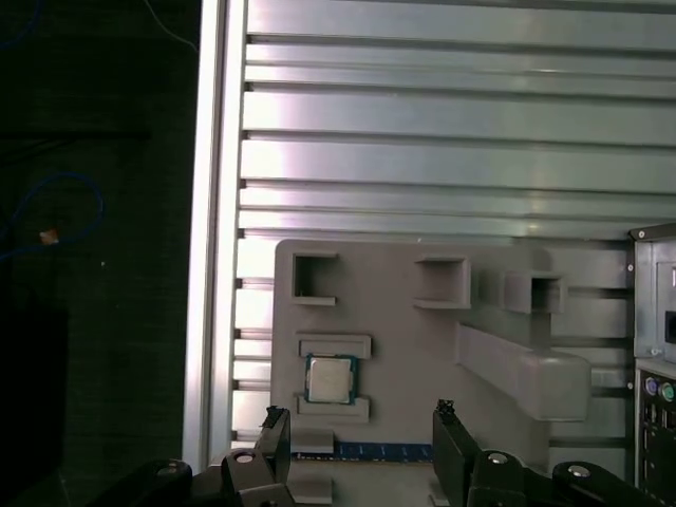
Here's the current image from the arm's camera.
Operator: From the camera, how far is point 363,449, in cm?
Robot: 31.0 cm
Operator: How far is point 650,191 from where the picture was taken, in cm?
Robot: 34.0 cm
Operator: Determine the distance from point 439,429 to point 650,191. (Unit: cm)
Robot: 32.4 cm
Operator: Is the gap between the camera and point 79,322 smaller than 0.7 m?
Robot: no
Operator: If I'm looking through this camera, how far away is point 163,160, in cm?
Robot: 119.9 cm
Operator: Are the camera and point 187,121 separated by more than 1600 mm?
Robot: no
